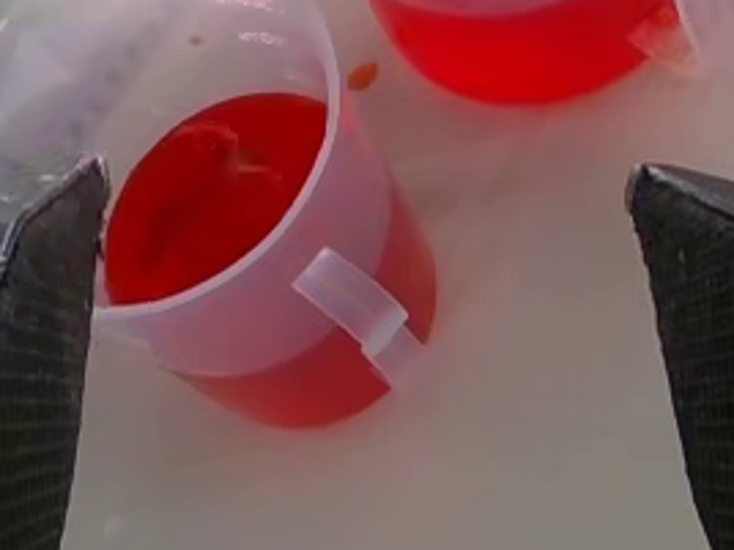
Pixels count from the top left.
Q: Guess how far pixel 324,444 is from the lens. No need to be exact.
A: 10 in
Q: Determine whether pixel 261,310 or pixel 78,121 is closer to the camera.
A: pixel 261,310
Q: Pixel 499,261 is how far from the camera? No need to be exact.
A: 10 in
